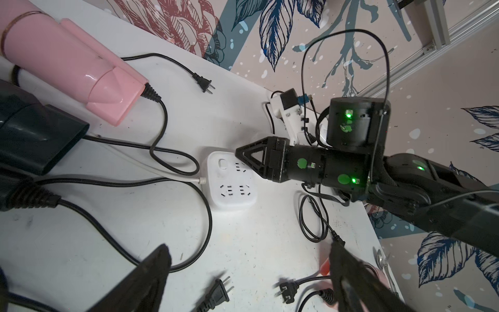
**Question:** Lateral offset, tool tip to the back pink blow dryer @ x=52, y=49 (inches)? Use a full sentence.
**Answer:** The left/right gap between the gripper fingers and the back pink blow dryer @ x=52, y=49 measures 8.6 inches left.

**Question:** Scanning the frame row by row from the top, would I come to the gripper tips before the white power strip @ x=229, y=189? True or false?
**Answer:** False.

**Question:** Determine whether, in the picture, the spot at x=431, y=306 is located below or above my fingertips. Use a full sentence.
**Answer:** The spot at x=431, y=306 appears below the fingertips in the picture.

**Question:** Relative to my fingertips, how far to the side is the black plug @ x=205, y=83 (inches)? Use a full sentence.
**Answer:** Centering the tool tip on the black plug @ x=205, y=83 calls for a sideways translation of 3.7 inches left.

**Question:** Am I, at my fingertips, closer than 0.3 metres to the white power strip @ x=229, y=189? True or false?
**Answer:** true

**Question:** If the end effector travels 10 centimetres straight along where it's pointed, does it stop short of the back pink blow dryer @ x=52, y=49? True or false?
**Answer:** true

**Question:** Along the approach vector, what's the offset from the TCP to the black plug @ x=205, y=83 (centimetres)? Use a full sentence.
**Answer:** The forward distance from the fingertips along the tool axis to the black plug @ x=205, y=83 is 35.0 centimetres.

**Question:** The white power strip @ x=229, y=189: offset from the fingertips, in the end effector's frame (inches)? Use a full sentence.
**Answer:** Measured from the fingertips in the gripper's own frame, the white power strip @ x=229, y=189 lies 1.2 inches left, 3.8 inches down and 6.9 inches forward.

